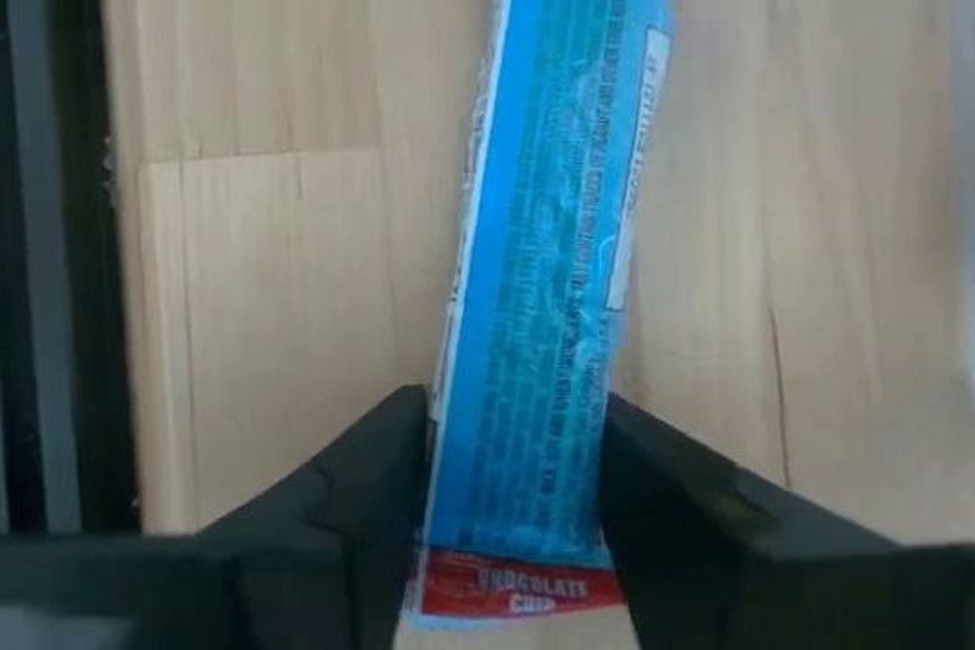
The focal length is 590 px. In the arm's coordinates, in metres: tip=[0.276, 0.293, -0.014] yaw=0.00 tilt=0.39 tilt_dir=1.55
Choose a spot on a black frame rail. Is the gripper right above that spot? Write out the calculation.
Black frame rail: pixel (31, 271)
Going straight down, the gripper lands at: (508, 425)
Offset right in the picture ≈ -0.078 m
Offset up in the picture ≈ 0.026 m
Picture right, in the arm's axes = (cos(yaw), sin(yaw)) = (cos(0.00), sin(0.00)) = (1.000, 0.000)
Picture up, in the arm's axes = (-sin(yaw), cos(yaw)) = (0.000, 1.000)
Move = offset right × picture right + offset up × picture up = -0.078 × (1.000, 0.000) + 0.026 × (0.000, 1.000) = (-0.078, 0.026) m
New position = tip + move = (0.276, 0.293) + (-0.078, 0.026) = (0.198, 0.319) m
Length of the move = √((-0.078)² + 0.026²) = 0.082 m
Lined up (within 0.02 m)? 0.082 ≥ 0.02, so no
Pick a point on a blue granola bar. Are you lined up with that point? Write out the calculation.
Blue granola bar: pixel (537, 271)
Going straight down, the gripper lands at: (508, 425)
Offset right in the picture ≈ 0.003 m
Offset up in the picture ≈ 0.026 m
Picture right, in the arm's axes = (cos(yaw), sin(yaw)) = (cos(0.00), sin(0.00)) = (1.000, 0.000)
Picture up, in the arm's axes = (-sin(yaw), cos(yaw)) = (0.000, 1.000)
Move = offset right × picture right + offset up × picture up = 0.003 × (1.000, 0.000) + 0.026 × (0.000, 1.000) = (0.003, 0.026) m
New position = tip + move = (0.276, 0.293) + (0.003, 0.026) = (0.279, 0.319) m
Length of the move = √(0.003² + 0.026²) = 0.026 m
Lined up (within 0.02 m)? 0.026 ≥ 0.02, so no
